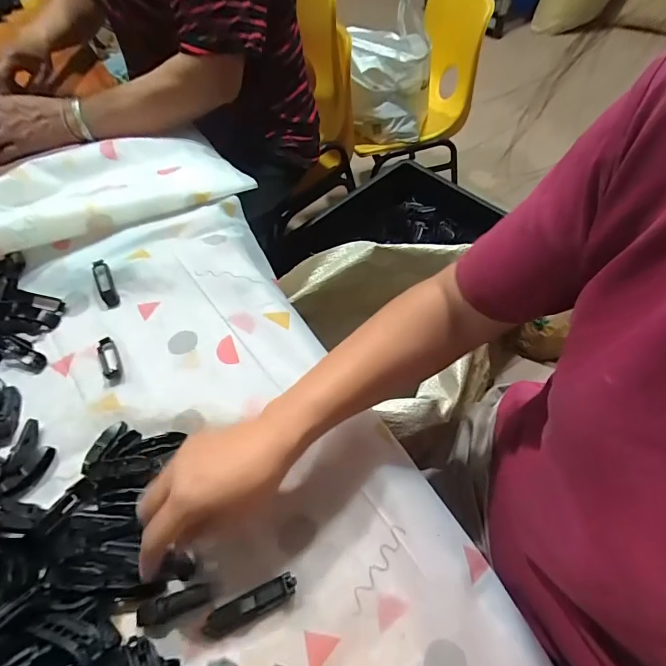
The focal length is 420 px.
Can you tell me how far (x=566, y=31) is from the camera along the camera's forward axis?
178.8 cm

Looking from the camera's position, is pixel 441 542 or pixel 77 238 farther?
pixel 77 238

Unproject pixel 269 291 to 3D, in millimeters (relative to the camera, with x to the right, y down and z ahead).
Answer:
(-75, -51, 506)

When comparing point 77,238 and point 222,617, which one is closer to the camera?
point 222,617

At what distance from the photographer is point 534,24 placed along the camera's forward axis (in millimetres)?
1773

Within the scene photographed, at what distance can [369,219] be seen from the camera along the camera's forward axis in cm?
110.2

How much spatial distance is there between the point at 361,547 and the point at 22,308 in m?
0.450

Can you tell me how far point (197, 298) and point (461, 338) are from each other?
307 millimetres

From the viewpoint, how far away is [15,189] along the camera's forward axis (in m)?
0.578

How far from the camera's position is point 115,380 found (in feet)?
1.481

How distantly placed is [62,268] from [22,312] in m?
0.066

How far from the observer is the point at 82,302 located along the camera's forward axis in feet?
1.663

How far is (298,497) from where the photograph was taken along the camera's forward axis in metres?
0.379

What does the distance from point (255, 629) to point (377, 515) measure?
12.4cm

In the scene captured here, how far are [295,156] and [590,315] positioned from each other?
70.4 centimetres

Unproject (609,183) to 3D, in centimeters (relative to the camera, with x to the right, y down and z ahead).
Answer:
(15.1, -8.2, 22.1)

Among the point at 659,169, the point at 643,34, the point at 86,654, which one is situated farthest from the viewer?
the point at 643,34

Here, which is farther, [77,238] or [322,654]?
[77,238]

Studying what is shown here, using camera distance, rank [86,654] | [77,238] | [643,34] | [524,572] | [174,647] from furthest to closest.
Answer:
[643,34]
[77,238]
[524,572]
[174,647]
[86,654]

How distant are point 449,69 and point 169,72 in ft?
2.746

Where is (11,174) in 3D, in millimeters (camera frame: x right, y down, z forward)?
(-425, -211, 571)

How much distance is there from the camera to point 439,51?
3.436 ft

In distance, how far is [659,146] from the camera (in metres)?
0.198
